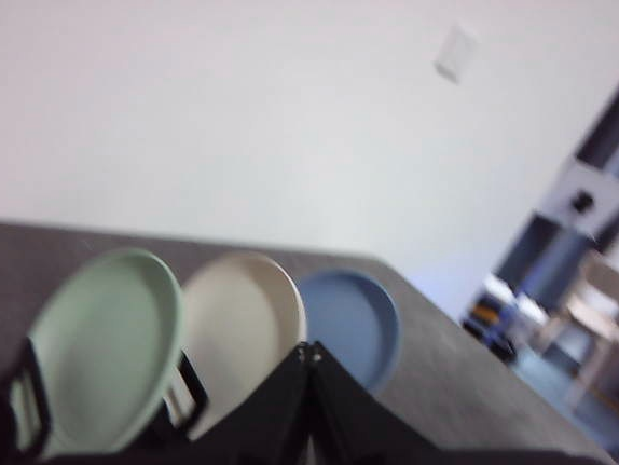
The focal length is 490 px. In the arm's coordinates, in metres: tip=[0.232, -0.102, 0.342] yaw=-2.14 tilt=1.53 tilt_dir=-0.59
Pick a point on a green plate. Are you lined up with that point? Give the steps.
Green plate: pixel (100, 351)
Where the gripper would land if it went straight down: below the image
Offset right in the image ≈ -0.104 m
Offset up in the image ≈ 0.287 m
Image right, in the arm's axes = (cos(yaw), sin(yaw)) = (cos(-2.14), sin(-2.14)) = (-0.539, -0.842)
Image up, in the arm's axes = (-sin(yaw), cos(yaw)) = (0.842, -0.539)
Move = offset right × image right + offset up × image up = -0.104 × (-0.539, -0.842) + 0.287 × (0.842, -0.539) = (0.298, -0.067) m
Target = tip + move = (0.232, -0.102) + (0.298, -0.067) = (0.530, -0.169) m
Distance to move = √(0.298² + (-0.067)²) = 0.305 m
Lined up (within 0.02 m)? 0.305 ≥ 0.02, so no
